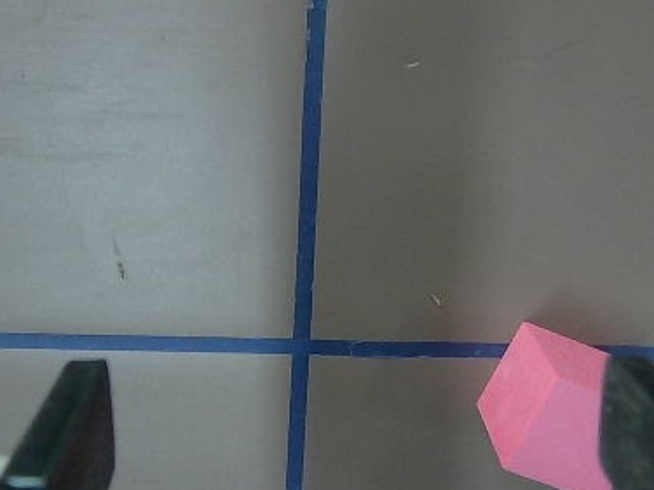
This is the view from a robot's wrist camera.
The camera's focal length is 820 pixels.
Measured in 3D, the distance from the point at 143,340 to the point at 274,408 is 0.09 meters.
The camera is separated from the point at 274,408 by 0.49 meters.
The distance between the lens and the point at 143,340 is 0.47 meters.
